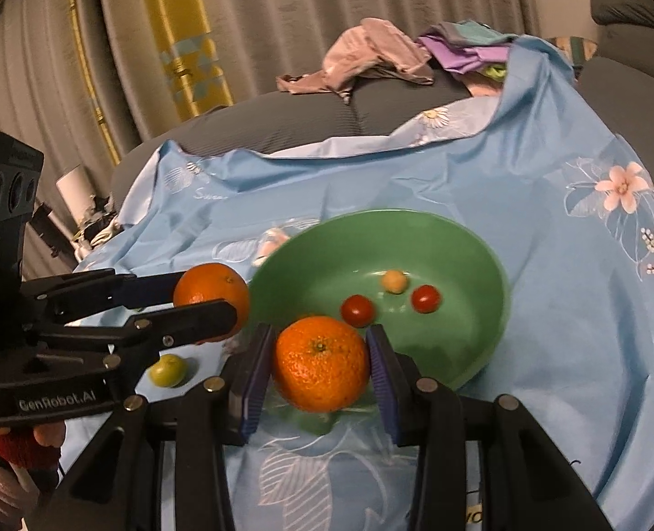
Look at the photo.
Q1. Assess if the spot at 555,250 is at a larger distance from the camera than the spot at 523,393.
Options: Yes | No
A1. Yes

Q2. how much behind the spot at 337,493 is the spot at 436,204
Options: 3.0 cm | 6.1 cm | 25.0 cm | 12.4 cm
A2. 25.0 cm

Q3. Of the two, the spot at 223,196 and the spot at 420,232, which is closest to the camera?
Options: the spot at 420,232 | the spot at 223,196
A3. the spot at 420,232

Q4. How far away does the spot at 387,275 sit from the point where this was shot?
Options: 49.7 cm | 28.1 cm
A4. 28.1 cm

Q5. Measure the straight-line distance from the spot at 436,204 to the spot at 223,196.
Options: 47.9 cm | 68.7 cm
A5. 47.9 cm

